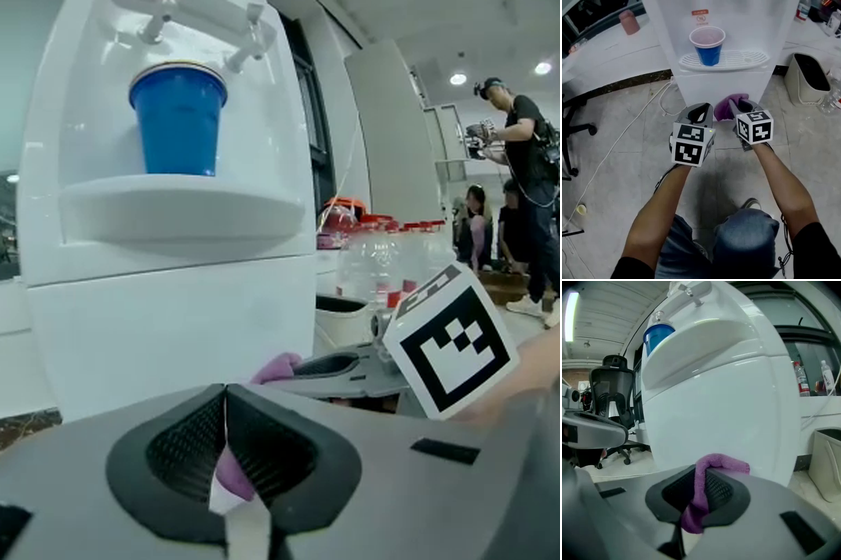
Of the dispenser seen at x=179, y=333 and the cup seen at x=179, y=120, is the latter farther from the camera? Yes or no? No
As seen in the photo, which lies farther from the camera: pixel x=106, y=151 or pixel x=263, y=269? pixel x=263, y=269
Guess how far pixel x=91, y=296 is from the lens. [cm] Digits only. 9.3
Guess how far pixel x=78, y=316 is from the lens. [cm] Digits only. 8.7
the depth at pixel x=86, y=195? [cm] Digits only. 7.9
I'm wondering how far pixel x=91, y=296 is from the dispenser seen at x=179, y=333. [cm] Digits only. 6.9
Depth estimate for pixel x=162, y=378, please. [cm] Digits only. 13.1
